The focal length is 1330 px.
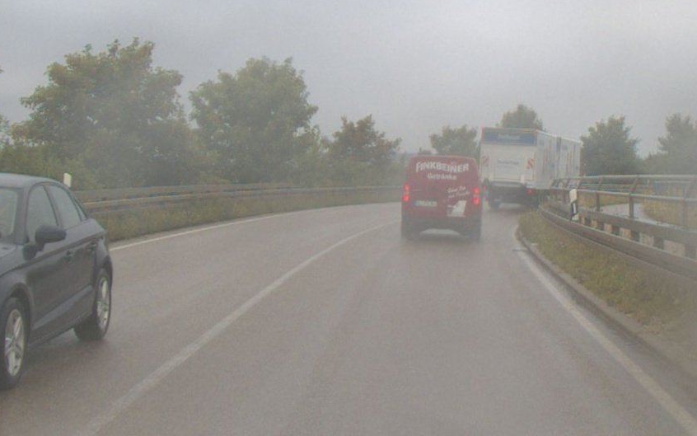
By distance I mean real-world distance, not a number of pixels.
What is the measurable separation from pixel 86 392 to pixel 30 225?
92.1 inches

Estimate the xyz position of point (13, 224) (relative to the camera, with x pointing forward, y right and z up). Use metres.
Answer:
(10.82, -2.67, -0.05)

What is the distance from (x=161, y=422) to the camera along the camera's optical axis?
28.2ft

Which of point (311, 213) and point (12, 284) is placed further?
point (311, 213)

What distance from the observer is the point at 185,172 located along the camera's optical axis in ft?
141

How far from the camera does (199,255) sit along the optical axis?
81.2 feet

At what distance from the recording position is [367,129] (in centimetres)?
7567

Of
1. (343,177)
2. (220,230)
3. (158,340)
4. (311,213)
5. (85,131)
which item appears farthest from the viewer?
(343,177)

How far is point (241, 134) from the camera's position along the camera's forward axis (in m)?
56.0

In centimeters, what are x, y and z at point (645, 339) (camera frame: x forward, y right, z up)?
(1230, 277, -108)

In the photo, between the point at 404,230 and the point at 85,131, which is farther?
the point at 85,131

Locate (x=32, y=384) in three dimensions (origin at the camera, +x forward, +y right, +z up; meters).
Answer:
(9.77, -2.27, -1.14)

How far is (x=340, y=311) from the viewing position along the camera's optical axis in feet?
50.0

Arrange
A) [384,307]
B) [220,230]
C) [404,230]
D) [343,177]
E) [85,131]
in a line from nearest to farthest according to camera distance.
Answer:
1. [384,307]
2. [404,230]
3. [220,230]
4. [85,131]
5. [343,177]

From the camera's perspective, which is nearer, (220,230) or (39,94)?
(220,230)

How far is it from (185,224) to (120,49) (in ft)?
39.6

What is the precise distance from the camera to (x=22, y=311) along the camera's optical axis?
9559 mm

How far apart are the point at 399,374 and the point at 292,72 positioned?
49.1 meters

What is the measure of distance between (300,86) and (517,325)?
45.0 metres

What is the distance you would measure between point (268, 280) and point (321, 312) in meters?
4.26

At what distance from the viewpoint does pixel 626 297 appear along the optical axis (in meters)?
15.5

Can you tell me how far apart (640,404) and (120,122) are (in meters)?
34.0

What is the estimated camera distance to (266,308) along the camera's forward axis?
15.4 m
